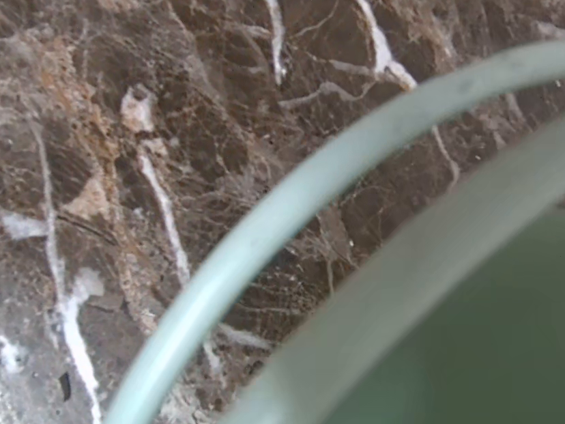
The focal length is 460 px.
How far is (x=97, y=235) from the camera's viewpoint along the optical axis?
171mm

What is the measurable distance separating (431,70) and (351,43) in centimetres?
3.7

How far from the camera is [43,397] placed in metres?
0.161

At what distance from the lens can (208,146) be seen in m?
0.182

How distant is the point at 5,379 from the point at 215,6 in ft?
0.490

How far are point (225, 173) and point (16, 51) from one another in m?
0.084

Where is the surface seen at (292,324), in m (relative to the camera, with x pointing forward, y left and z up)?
(0.176, -0.004, -0.042)

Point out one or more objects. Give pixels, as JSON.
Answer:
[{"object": "mint headband", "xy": [511, 375]}]

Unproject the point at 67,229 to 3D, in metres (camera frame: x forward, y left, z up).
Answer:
(0.170, 0.076, -0.007)

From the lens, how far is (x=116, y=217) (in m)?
0.173

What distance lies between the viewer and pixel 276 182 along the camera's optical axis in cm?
18.4

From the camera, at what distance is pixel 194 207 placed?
178 mm

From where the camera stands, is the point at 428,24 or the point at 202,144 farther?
the point at 428,24

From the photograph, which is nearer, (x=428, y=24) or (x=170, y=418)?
(x=170, y=418)

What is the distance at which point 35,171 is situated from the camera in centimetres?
17.2

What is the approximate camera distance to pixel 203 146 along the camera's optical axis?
7.15 inches

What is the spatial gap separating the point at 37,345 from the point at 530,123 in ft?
0.717
